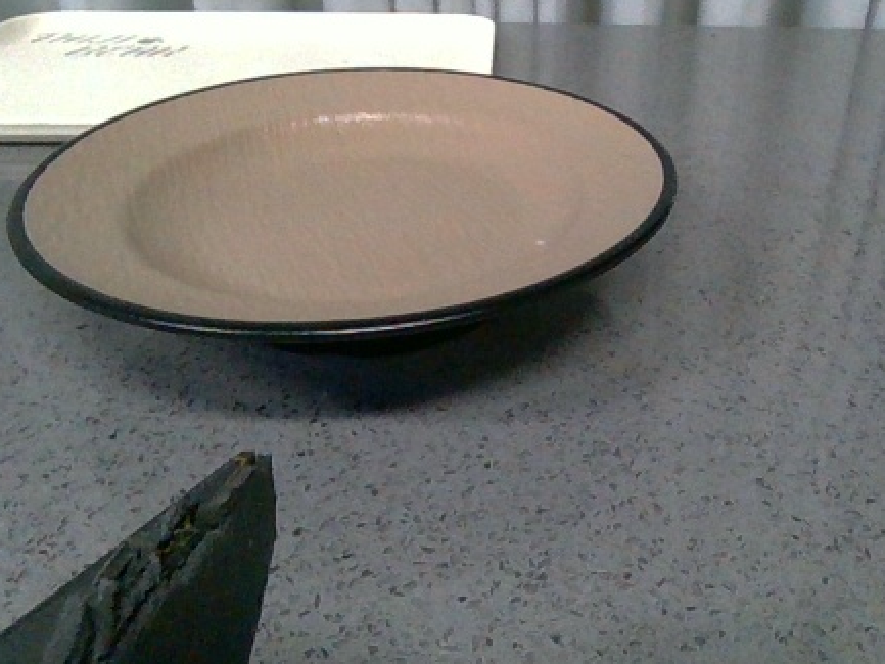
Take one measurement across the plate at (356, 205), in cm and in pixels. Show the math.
True size: about 20.5 cm
Edge pixels: (13, 207), (669, 207)
Size in pixels = 669 - 13 = 656 px
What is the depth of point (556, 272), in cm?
22.6
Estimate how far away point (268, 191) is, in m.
0.330
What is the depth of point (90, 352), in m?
0.272
